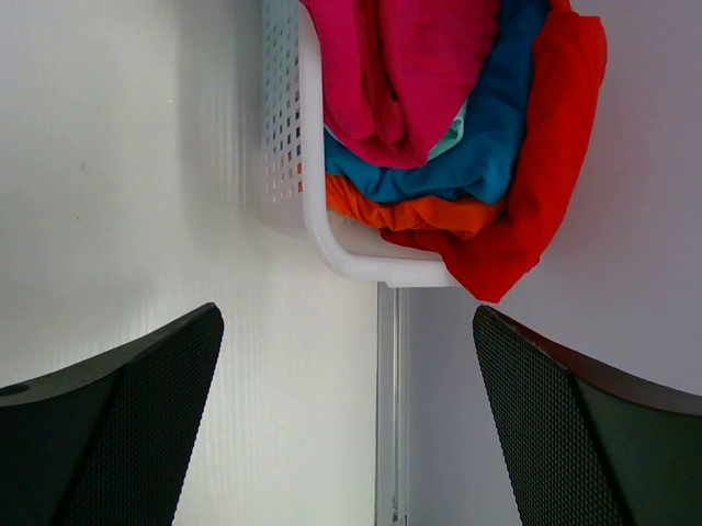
Which one is closer up, the spot at pixel (91, 372) or the spot at pixel (57, 277)?
=> The spot at pixel (91, 372)
I want to know how far the spot at pixel (291, 31) is from the camera.
=> Around 25.2 centimeters
Need depth of the spot at pixel (598, 181) from the camera.
=> Around 35.8 centimeters
